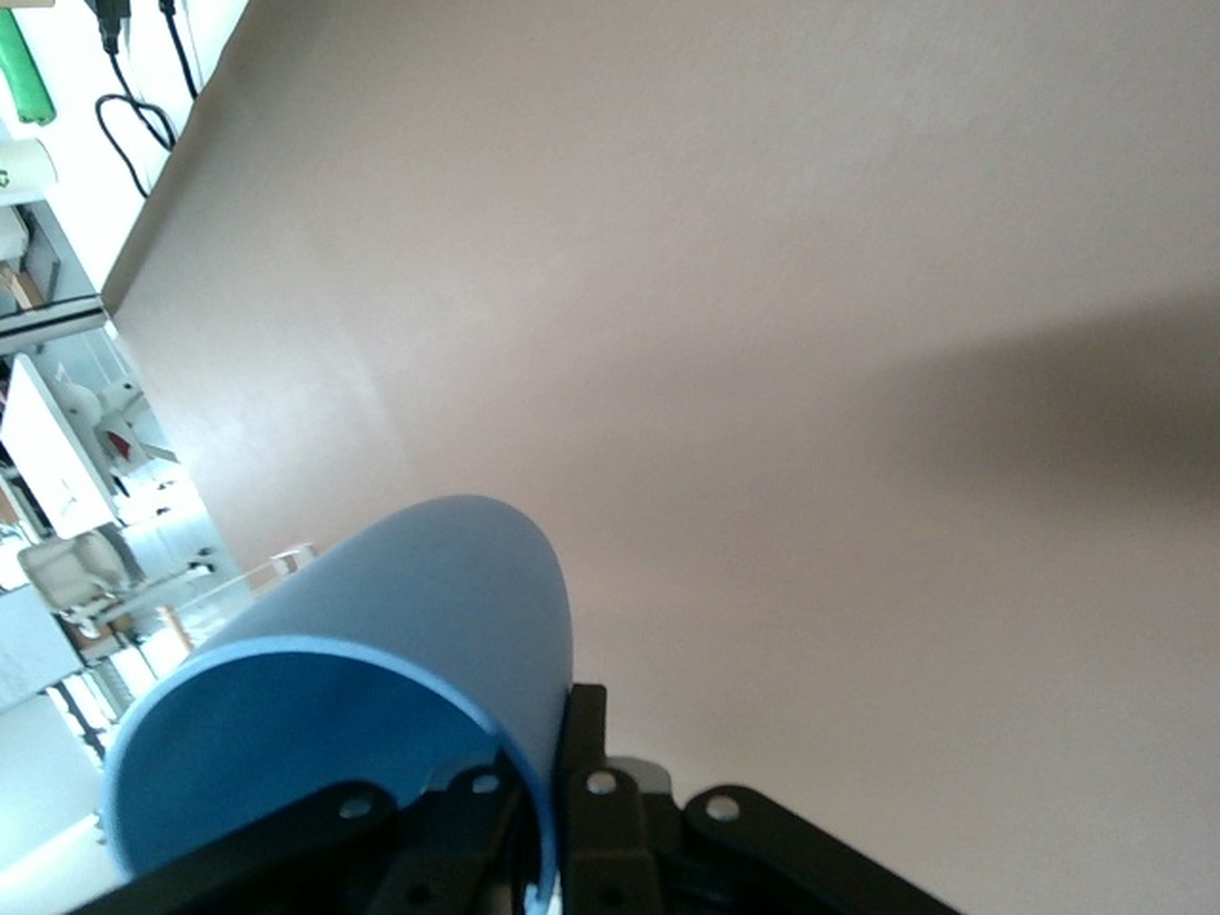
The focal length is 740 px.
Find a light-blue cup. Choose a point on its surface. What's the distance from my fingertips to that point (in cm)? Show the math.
Where the fingertips would meet: pixel (566, 729), depth ≈ 16.4 cm
Light-blue cup: pixel (408, 658), depth ≈ 10.8 cm
Forward = object depth - fingertip depth = 10.8 - 16.4 = -5.6 cm
Right of the fingertips ≈ -1.9 cm
Down from the fingertips ≈ -3.1 cm
Straight-line distance = √(forward² + right² + down²) = √((-5.6)² + (-1.9)² + (-3.1)²) = 6.7 cm
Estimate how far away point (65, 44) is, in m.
0.84
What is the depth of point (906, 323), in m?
0.32
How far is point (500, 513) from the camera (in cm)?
17.9
